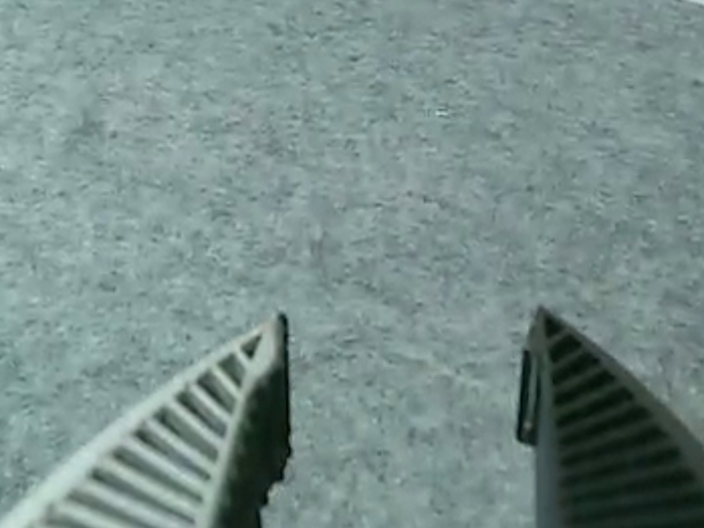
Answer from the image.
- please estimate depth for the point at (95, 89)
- Roughly 35.2 cm.
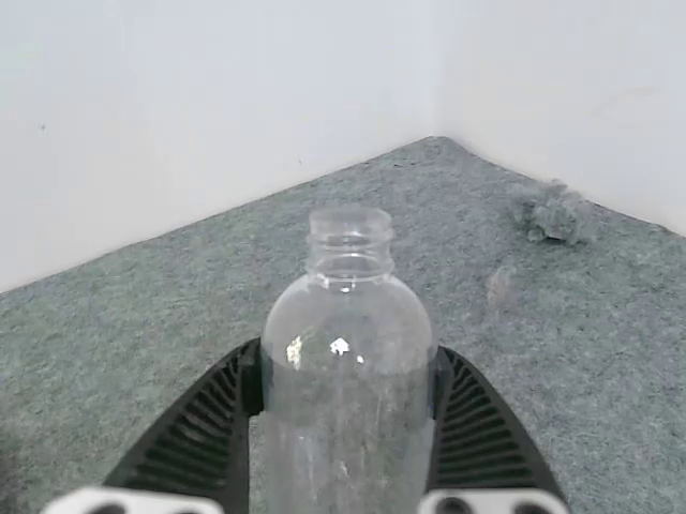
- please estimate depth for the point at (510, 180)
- Roughly 51.7 cm.
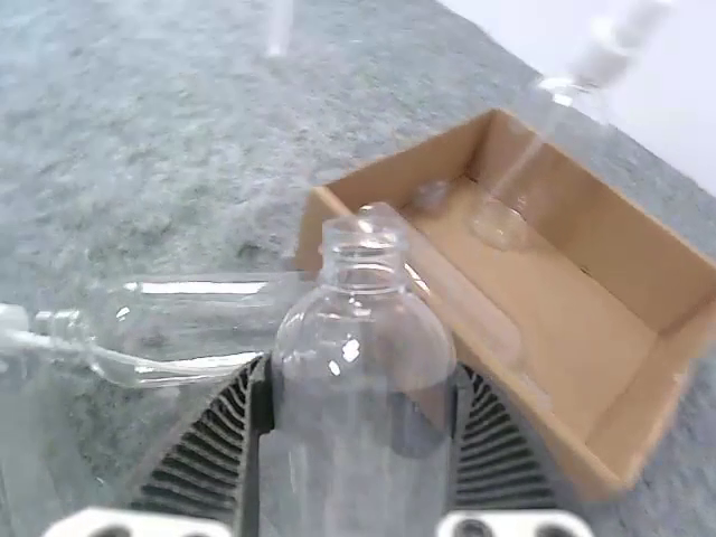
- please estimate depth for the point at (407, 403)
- Roughly 11.4 cm.
